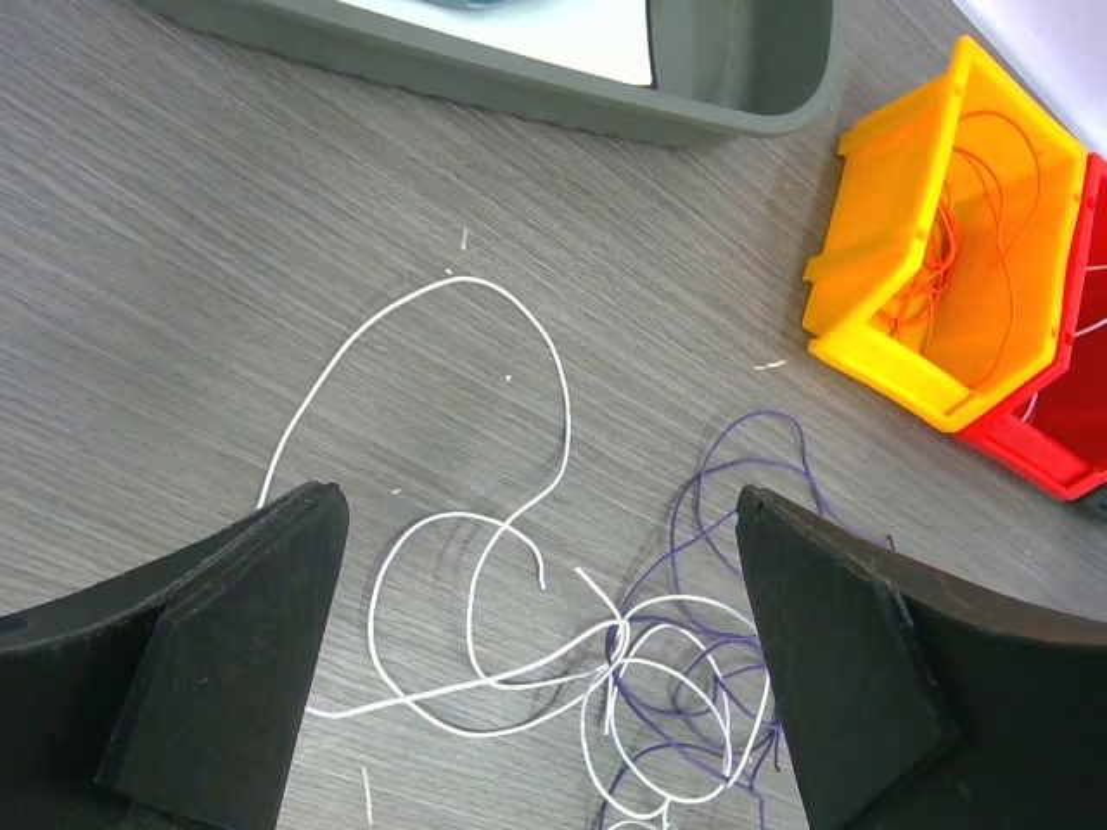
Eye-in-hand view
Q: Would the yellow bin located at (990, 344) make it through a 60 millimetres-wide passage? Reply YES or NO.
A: NO
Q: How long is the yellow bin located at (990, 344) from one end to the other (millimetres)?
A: 188 millimetres
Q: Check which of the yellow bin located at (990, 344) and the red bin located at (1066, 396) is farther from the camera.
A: the red bin
